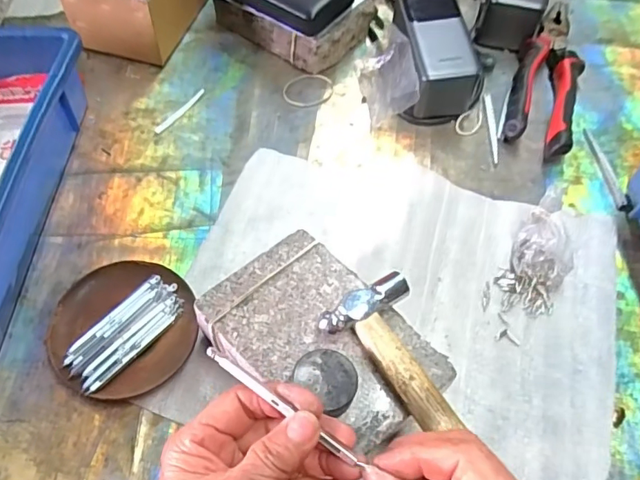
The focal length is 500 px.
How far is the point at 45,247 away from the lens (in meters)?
0.419

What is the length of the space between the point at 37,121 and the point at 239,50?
0.245 metres

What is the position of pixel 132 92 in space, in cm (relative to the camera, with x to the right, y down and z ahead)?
(-20.1, -15.4, 53.1)

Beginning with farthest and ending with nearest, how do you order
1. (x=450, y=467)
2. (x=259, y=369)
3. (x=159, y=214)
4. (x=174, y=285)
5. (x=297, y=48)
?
(x=297, y=48)
(x=159, y=214)
(x=174, y=285)
(x=259, y=369)
(x=450, y=467)

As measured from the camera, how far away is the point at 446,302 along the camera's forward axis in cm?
41.4

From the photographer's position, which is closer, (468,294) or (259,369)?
(259,369)

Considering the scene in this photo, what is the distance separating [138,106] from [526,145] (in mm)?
381

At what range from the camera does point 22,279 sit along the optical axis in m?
0.393

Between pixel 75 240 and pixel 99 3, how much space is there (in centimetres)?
24.9

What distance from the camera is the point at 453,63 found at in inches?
19.48

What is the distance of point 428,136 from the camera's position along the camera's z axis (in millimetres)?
518

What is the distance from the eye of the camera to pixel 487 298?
0.420 metres

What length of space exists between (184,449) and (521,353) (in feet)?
0.902

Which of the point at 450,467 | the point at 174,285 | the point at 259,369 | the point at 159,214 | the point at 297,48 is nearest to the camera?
the point at 450,467

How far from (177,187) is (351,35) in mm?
245

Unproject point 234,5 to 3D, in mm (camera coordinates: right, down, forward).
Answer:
(-95, -243, 555)

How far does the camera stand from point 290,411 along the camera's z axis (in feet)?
0.763

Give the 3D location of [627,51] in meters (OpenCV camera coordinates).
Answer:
(0.306, -0.185, 0.590)

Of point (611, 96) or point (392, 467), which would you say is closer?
point (392, 467)

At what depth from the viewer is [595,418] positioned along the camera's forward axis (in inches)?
14.41

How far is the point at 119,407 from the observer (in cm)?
34.2

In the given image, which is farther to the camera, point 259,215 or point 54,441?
point 259,215

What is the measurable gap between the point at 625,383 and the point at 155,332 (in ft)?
1.151
